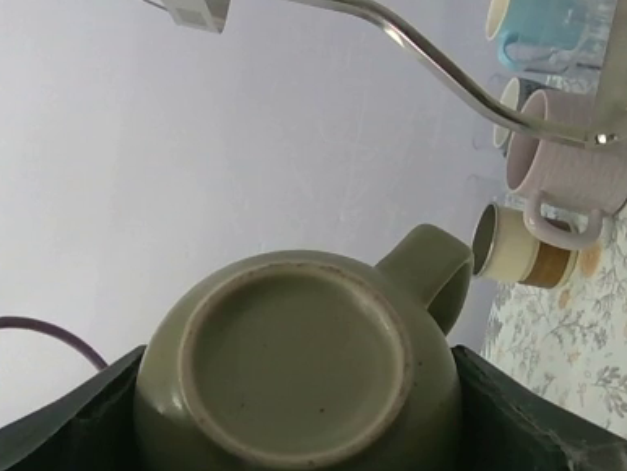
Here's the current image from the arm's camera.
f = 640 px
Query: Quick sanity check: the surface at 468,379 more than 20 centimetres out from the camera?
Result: no
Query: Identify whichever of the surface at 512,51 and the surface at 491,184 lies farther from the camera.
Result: the surface at 491,184
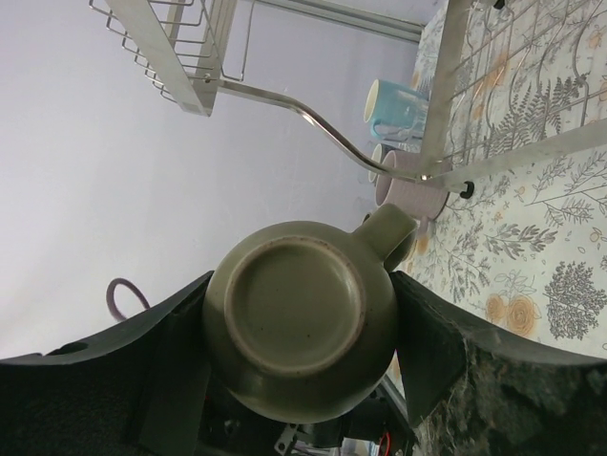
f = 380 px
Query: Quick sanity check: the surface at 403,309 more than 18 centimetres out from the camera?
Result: no
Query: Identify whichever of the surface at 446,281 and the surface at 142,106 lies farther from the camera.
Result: the surface at 142,106
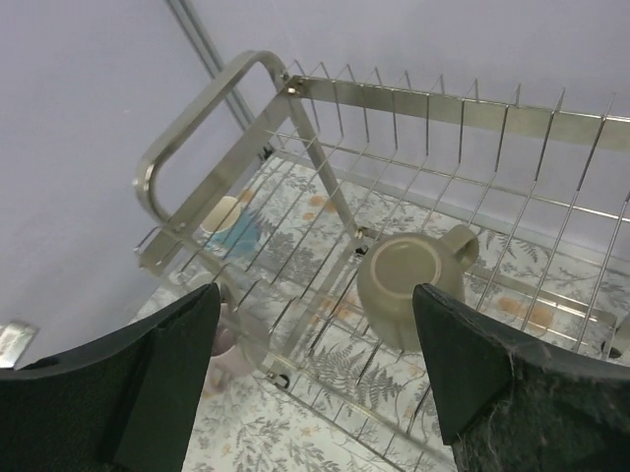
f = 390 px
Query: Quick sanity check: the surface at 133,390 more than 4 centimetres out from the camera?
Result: yes
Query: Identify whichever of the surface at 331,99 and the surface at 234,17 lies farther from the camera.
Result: the surface at 234,17
